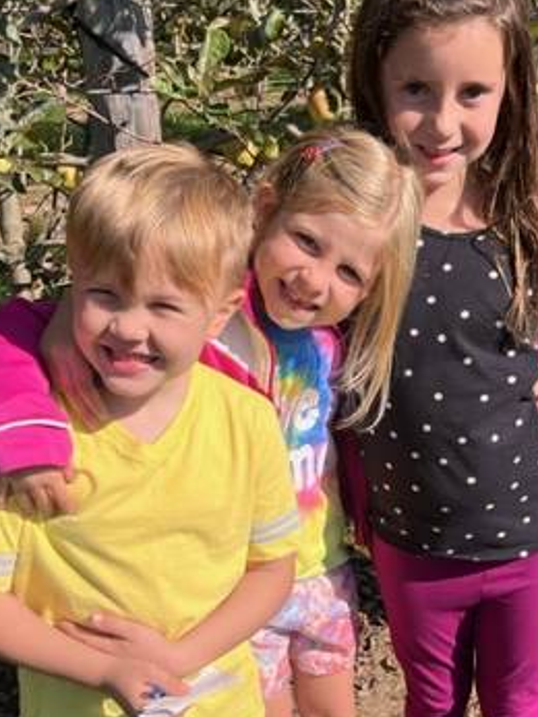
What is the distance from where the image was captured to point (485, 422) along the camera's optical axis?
1.84 metres

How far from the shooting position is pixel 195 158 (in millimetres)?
1518

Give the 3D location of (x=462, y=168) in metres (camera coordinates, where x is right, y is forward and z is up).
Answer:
(0.30, 1.76, 0.29)

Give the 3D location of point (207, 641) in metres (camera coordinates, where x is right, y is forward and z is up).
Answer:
(-0.09, 1.59, -0.40)

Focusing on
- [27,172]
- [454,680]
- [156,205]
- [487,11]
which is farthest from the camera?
[27,172]

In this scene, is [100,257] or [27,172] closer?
[100,257]

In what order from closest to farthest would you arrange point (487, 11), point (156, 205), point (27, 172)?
point (156, 205)
point (487, 11)
point (27, 172)

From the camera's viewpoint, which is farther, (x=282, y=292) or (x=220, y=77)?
(x=220, y=77)

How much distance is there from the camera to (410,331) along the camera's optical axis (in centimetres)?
179

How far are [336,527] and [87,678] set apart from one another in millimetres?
602

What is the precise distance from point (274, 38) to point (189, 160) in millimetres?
1175

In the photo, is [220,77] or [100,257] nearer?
[100,257]

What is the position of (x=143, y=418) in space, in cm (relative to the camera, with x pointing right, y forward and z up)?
(-17, 153, -8)

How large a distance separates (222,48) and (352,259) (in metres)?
0.94

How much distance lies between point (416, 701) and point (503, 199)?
3.15ft

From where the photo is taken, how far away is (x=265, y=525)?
1.65m

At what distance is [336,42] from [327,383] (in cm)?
131

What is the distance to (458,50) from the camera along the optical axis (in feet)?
5.44

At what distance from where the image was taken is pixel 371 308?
1.70 meters

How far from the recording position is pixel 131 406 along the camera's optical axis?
4.99 feet

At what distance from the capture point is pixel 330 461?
193cm

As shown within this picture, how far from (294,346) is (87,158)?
1.31 metres

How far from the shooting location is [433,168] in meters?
1.73
